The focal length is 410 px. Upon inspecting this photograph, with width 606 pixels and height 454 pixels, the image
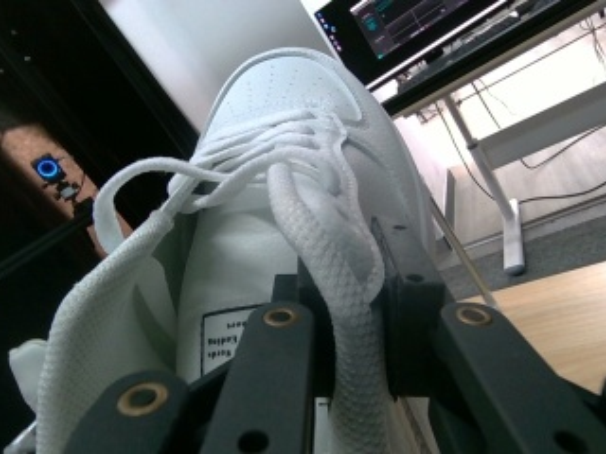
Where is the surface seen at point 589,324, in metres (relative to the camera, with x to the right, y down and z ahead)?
(0.271, 0.092, 0.377)

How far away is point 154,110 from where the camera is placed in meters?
1.508

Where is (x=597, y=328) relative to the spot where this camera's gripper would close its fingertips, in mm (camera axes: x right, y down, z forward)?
(261, 88, 258)

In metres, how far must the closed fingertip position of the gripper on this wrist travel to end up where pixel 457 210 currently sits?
2.135

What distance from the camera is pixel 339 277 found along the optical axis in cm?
8.2

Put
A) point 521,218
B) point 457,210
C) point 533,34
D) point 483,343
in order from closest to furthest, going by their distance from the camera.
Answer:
1. point 483,343
2. point 533,34
3. point 521,218
4. point 457,210

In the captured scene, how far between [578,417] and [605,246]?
1.593 metres

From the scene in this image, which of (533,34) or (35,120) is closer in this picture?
(533,34)

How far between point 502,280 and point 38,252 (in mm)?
1585

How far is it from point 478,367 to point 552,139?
70.64 inches

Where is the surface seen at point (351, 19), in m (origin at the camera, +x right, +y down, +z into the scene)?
(0.180, -0.769, 1.512)

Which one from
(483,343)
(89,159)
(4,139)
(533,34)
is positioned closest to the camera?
(483,343)

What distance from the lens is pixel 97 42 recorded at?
1425mm

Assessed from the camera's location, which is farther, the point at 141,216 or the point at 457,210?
the point at 457,210

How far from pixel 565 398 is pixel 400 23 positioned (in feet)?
5.395

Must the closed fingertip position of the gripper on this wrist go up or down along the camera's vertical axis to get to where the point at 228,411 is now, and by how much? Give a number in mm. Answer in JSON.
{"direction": "down", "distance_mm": 18}

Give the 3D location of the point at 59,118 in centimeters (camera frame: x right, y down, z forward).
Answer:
(-88.2, -39.6, 151.4)

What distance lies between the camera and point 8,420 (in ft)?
3.840

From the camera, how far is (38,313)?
4.310 feet

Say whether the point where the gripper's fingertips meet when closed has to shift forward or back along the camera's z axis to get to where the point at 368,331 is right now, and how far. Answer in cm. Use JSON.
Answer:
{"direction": "back", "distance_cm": 3.2}

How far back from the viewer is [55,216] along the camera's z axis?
1467mm

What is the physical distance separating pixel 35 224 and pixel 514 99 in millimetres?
1920

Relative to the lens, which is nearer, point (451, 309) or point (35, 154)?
point (451, 309)

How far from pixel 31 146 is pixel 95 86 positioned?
0.306 meters

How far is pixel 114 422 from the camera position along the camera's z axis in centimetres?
5.4

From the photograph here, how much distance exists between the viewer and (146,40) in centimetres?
164.0

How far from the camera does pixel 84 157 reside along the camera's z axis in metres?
1.560
